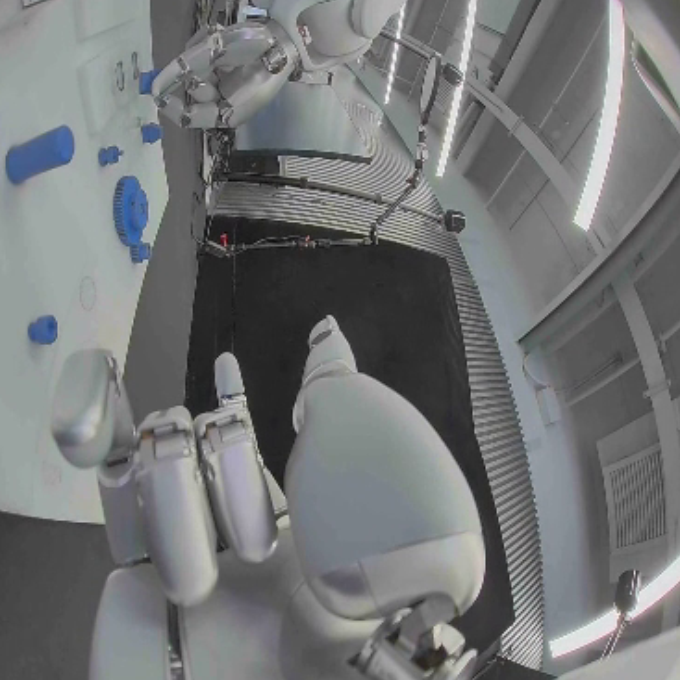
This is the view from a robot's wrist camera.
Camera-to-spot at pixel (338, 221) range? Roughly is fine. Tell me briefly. Looks like 4 ft.
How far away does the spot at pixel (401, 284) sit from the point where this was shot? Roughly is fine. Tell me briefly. About 5 ft from the camera.
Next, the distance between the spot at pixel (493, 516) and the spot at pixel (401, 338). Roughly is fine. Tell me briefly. Around 3 ft, point to point.
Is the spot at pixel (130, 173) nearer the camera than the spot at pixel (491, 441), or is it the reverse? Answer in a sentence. The spot at pixel (130, 173) is nearer.
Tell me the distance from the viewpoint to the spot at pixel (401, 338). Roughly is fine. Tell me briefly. Approximately 4 ft.
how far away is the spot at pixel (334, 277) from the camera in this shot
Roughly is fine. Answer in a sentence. I'd say 4 ft.
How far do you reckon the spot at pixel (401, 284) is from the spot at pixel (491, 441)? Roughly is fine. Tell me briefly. Roughly 3 ft.
